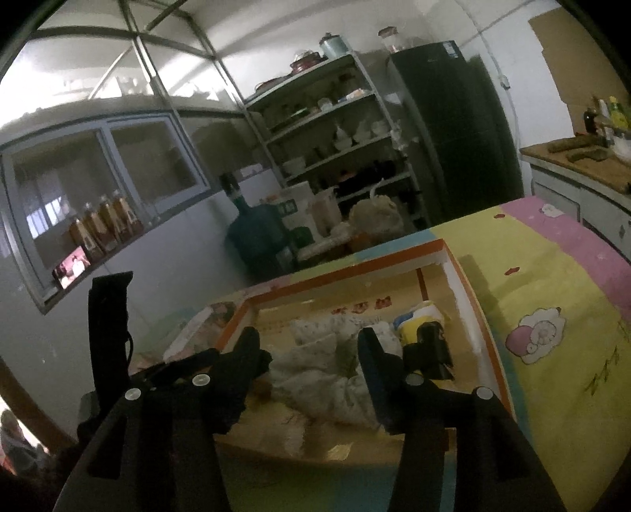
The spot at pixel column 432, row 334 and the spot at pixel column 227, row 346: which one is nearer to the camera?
The spot at pixel column 432, row 334
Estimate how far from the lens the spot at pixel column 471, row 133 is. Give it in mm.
Approx. 1230 mm
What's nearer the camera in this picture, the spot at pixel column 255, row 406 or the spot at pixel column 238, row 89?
The spot at pixel column 255, row 406
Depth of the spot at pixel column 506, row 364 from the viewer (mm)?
Approx. 124 mm
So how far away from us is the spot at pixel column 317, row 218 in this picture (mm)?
Approx. 1429 mm
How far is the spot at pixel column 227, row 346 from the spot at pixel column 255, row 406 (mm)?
Approx. 117 mm
